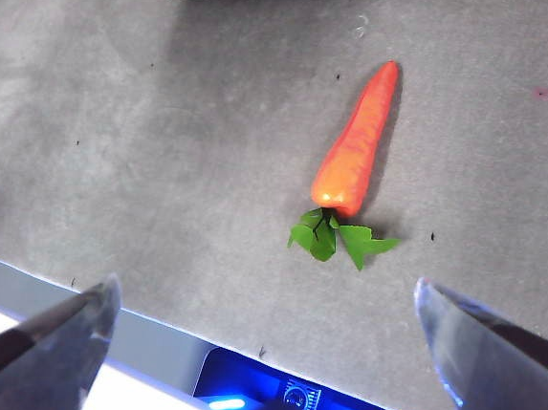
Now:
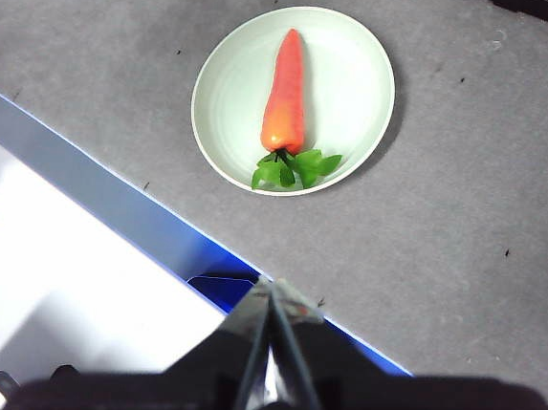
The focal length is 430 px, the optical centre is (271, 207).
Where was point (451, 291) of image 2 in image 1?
[387, 295]
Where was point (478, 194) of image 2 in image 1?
[384, 184]
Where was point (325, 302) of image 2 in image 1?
[267, 348]
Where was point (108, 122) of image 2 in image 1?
[30, 231]
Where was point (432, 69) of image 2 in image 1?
[307, 76]
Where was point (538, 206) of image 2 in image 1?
[448, 177]
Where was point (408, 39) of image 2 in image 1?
[277, 57]
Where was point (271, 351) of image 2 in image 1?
on the gripper
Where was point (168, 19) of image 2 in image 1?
[63, 115]
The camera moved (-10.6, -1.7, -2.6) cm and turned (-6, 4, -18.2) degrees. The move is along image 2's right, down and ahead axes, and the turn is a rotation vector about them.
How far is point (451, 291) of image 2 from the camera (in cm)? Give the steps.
In image 1: (387, 295)
Lens distortion: small
With the camera's turn undone = (387, 295) rotated by (6, -4, 18.2) degrees = (329, 275)
Parallax in x = 329 − 451 = -122 px
Pixels from centre = 329 − 271 = 58 px
Depth = (focal length × move right − pixels from centre × move ahead) ÷ parallax = (430 × (-10.6) − 58 × (-2.6)) ÷ (-122) = (-4558 − (-150.8)) ÷ (-122) = -4407.2 ÷ (-122) = 36.1 cm
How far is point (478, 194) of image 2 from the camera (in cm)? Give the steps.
In image 1: (384, 184)
Lens distortion: small
With the camera's turn undone = (384, 184) rotated by (6, -4, 18.2) degrees = (362, 172)
Parallax in x = 362 − 478 = -116 px
Pixels from centre = 362 − 271 = 91 px
Depth = (focal length × move right − pixels from centre × move ahead) ÷ parallax = (430 × (-10.6) − 91 × (-2.6)) ÷ (-116) = (-4558 − (-236.6)) ÷ (-116) = -4321.4 ÷ (-116) = 37.3 cm
